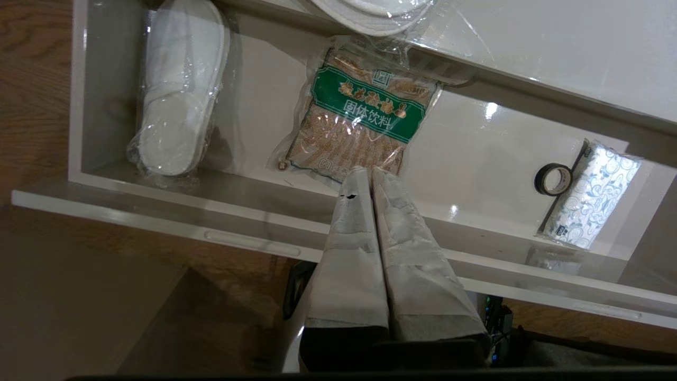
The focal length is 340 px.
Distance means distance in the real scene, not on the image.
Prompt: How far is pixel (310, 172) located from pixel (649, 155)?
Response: 0.693 m

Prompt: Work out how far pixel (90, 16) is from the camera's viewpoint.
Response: 0.410 m

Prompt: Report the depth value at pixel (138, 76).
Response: 0.543 m

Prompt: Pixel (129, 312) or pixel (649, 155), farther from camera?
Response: Pixel (129, 312)

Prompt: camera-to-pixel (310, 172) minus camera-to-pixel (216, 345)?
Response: -0.527 m

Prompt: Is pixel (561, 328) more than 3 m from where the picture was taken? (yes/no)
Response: No

